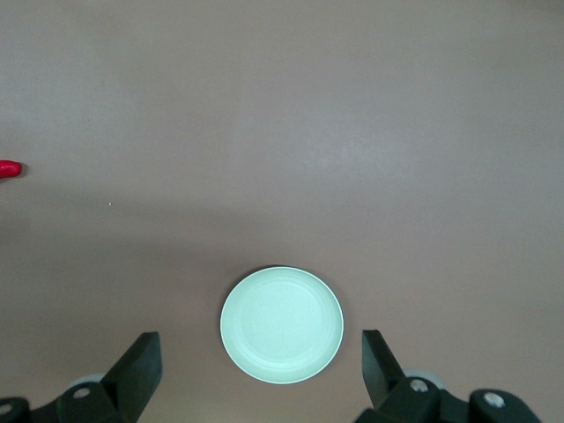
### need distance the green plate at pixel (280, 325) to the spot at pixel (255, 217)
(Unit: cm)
20.6 cm

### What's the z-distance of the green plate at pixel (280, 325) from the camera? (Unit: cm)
62.8 cm

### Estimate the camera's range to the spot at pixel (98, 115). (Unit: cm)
60.1 cm

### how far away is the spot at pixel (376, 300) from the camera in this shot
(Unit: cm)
62.9 cm

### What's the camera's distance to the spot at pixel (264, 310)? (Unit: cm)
62.6 cm

